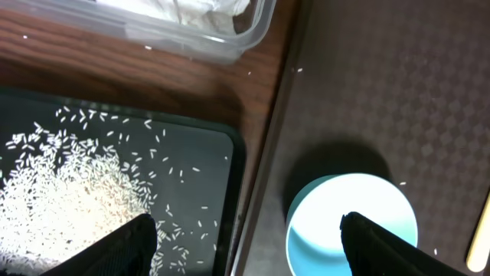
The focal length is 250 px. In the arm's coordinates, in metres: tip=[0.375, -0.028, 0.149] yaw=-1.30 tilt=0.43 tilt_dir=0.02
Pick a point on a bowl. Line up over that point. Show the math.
Bowl: pixel (338, 195)
Going straight down, the gripper lands at: (228, 166)
Error right in the image ≈ 0.114 m
Error up in the image ≈ -0.031 m
Image right, in the arm's axes = (cos(yaw), sin(yaw)) = (cos(-1.30), sin(-1.30)) = (0.267, -0.964)
Image up, in the arm's axes = (-sin(yaw), cos(yaw)) = (0.964, 0.267)
Move = error right · image right + error up · image up = 0.114 · (0.267, -0.964) + (-0.031) · (0.964, 0.267) = (0.001, -0.118) m
New position = tip + move = (0.375, -0.028) + (0.001, -0.118) = (0.376, -0.146) m
Distance to move = √(0.001² + (-0.118)²) = 0.118 m
Lined up before moving (within 0.02 m)? 0.118 ≥ 0.02, so no
